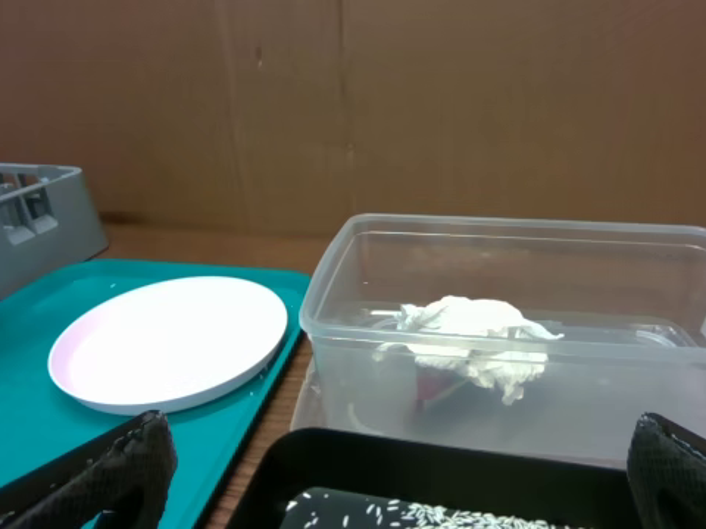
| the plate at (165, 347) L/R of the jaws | Left. |
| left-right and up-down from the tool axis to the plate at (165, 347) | Left by 0.203 m / down by 0.165 m. |
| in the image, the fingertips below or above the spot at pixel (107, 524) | Above. |
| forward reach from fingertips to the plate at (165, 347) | 0.268 m. |
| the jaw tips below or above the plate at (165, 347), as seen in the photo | Below. |
